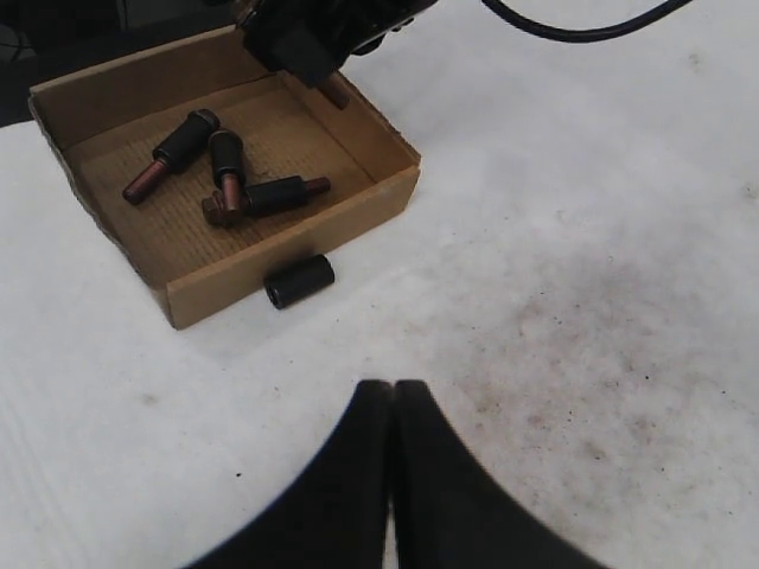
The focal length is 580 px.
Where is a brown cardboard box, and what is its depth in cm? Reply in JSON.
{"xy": [103, 115], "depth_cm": 34.7}
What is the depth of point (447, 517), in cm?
7.0
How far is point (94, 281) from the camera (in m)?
0.304
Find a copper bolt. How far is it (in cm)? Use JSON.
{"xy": [157, 172], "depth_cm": 33.6}
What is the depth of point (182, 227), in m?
0.329
